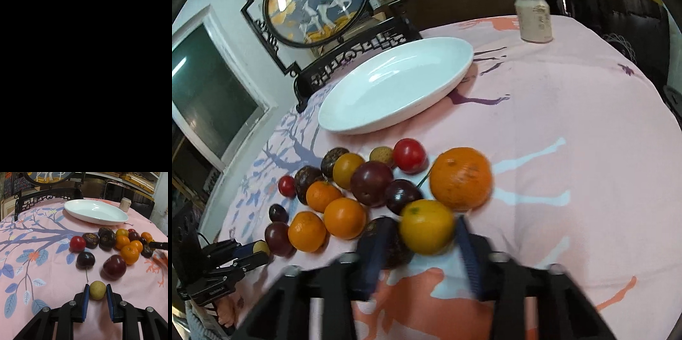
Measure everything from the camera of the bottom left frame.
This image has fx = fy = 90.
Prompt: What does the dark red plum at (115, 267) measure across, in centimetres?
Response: About 3.9 centimetres

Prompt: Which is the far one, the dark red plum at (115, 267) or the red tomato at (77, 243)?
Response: The red tomato

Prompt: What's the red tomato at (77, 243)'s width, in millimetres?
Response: About 32 millimetres

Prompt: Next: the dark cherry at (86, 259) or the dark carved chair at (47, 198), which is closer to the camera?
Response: The dark cherry

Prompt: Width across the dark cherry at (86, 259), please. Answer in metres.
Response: About 0.030 metres

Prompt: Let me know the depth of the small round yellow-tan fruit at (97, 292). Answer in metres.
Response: About 0.107 metres

